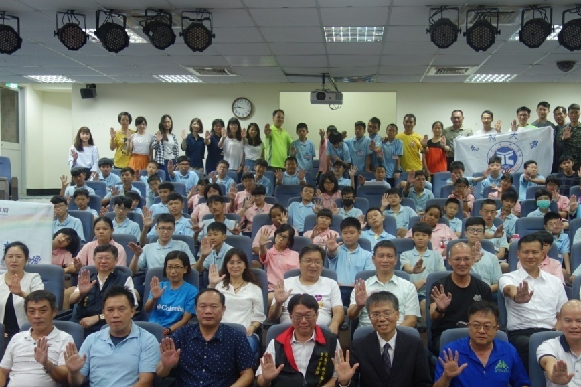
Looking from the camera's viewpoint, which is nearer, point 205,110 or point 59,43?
point 59,43

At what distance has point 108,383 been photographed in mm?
3053

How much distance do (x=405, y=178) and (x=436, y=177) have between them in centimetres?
47

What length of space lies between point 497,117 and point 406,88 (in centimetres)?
195

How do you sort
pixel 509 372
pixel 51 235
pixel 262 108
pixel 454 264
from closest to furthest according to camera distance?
1. pixel 509 372
2. pixel 454 264
3. pixel 51 235
4. pixel 262 108

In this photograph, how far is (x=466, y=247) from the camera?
3.59 m

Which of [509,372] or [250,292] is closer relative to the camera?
[509,372]

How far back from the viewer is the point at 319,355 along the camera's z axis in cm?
297

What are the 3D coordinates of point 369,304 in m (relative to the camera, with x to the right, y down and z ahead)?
(0.43, 0.61, 2.99)

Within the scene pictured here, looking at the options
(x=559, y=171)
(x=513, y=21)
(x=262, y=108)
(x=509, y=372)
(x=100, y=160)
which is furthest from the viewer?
(x=262, y=108)

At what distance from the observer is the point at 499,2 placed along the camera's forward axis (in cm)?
589

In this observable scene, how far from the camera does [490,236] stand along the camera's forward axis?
5.41m

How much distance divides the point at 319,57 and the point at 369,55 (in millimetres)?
813

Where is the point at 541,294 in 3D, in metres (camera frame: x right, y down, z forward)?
(1.70, 0.68, 3.66)

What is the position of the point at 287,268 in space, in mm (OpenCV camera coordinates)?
(-23, 617, 4511)

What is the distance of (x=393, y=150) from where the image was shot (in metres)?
8.42

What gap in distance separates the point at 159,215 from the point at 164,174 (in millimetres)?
3781

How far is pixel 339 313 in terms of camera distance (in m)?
3.59

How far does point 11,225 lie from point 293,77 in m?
6.52

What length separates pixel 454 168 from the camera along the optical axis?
760 centimetres

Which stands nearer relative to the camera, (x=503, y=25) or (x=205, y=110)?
(x=503, y=25)

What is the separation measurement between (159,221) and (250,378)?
2.06 m

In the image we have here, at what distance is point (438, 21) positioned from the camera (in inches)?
236
